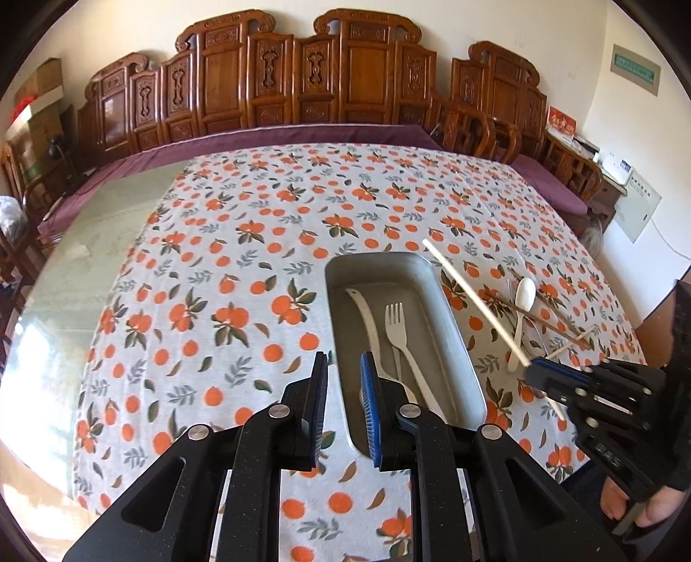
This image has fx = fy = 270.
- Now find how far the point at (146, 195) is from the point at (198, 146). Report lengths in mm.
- 640 millimetres
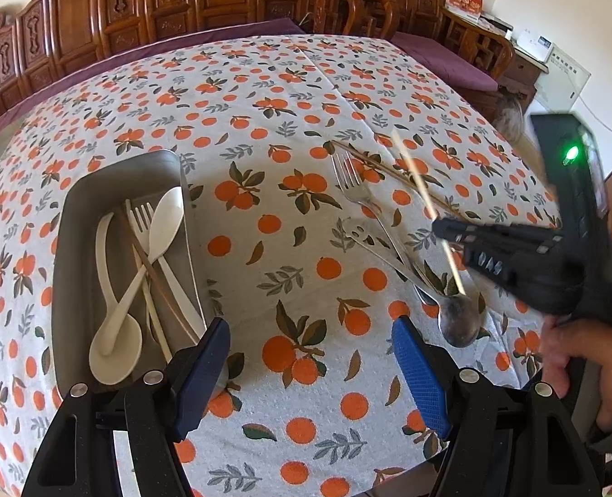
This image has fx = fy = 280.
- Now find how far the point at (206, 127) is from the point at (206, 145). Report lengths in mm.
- 39 millimetres
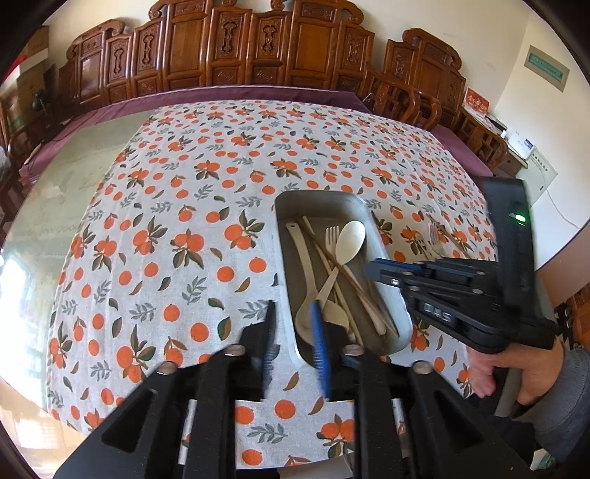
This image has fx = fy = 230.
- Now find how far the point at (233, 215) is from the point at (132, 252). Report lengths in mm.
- 156 millimetres
